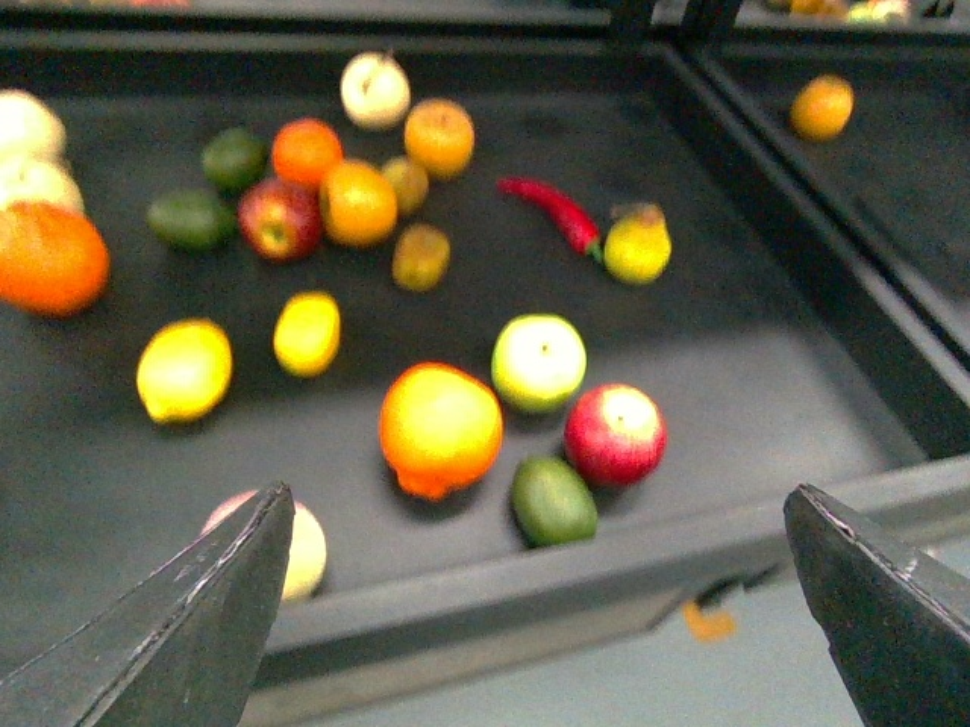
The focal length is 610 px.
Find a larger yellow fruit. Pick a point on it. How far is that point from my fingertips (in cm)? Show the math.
Where the fingertips would meet: at (531, 506), depth ≈ 10.0 cm
Larger yellow fruit: at (184, 370), depth ≈ 47.1 cm
Ahead = object depth - fingertip depth = 47.1 - 10.0 = 37.1 cm
Right of the fingertips ≈ -24.3 cm
Down from the fingertips ≈ -2.3 cm
Distance = √(ahead² + right² + down²) = √(37.1² + (-24.3)² + (-2.3)²) = 44.4 cm
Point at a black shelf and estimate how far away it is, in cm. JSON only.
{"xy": [728, 364], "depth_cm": 62.6}
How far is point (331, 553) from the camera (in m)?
0.450
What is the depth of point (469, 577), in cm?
35.4
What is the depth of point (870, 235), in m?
0.667
